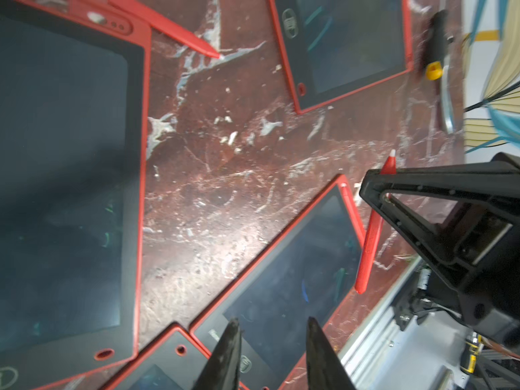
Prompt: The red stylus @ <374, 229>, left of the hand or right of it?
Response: Right

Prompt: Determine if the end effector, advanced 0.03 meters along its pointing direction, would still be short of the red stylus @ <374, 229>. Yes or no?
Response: Yes

